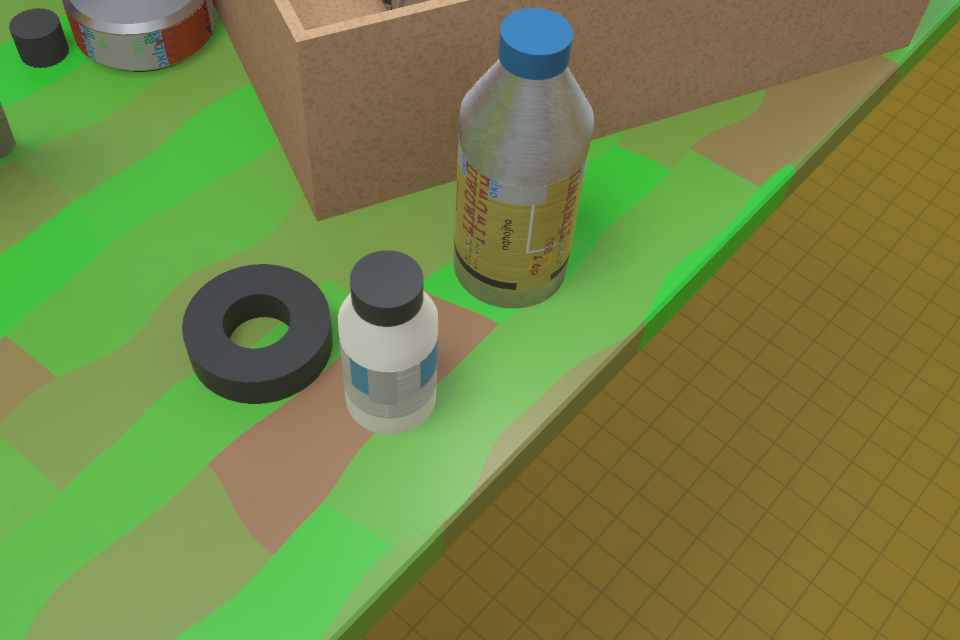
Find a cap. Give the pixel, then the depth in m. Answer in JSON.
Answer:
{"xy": [39, 38], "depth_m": 0.604}

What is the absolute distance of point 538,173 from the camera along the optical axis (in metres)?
0.453

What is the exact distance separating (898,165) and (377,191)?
1.432 metres

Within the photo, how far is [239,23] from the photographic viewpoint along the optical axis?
1.940 ft

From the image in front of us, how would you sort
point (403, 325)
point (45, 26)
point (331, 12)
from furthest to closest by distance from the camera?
point (331, 12)
point (45, 26)
point (403, 325)

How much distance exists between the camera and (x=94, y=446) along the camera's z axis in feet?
1.556

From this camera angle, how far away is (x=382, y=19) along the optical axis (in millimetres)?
475

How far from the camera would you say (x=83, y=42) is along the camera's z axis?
0.611 meters

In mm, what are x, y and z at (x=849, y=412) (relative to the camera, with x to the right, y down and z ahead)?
(519, 130, 1464)

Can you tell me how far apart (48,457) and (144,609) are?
0.089 m

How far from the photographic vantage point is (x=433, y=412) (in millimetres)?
494

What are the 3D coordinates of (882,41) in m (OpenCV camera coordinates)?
(0.253, -0.175, 0.655)

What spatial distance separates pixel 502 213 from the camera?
1.560ft

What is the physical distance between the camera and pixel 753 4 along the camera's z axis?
575mm

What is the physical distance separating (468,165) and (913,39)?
0.372 metres

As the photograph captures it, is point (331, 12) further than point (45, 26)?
Yes

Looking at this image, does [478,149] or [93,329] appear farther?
[93,329]

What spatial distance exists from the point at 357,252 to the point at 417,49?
112 mm
